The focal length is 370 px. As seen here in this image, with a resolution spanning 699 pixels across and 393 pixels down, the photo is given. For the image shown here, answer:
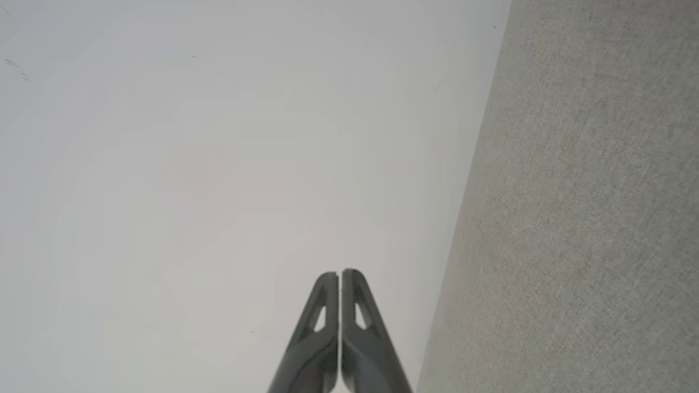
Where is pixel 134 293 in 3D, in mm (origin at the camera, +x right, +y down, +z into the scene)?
(-367, 166, 607)

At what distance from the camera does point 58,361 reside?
25.01 inches

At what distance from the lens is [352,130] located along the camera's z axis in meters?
0.550

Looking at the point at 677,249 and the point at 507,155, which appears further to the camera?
the point at 507,155

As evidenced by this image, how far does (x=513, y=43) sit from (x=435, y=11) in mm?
215

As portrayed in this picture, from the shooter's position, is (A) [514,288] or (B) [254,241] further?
(B) [254,241]

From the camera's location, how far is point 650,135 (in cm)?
17.1

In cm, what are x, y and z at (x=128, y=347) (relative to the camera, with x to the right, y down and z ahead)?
(-40.4, 27.7, 64.3)

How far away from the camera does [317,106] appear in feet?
1.759

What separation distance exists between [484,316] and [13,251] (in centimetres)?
70.8

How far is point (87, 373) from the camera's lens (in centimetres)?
65.1

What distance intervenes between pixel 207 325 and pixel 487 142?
543 mm

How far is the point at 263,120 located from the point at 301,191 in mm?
117

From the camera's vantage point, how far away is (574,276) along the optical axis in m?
0.213

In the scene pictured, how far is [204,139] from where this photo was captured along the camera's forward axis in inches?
20.94

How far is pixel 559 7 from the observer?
0.841 ft

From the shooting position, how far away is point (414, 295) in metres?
0.638

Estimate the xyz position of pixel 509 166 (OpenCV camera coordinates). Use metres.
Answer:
(0.129, -0.024, 0.310)

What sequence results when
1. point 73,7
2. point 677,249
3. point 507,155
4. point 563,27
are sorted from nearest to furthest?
point 677,249, point 563,27, point 507,155, point 73,7

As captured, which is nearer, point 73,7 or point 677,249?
point 677,249

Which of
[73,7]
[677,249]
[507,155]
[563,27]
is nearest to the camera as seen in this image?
[677,249]

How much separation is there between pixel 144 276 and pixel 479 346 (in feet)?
1.736

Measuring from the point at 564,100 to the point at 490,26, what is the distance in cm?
33.1
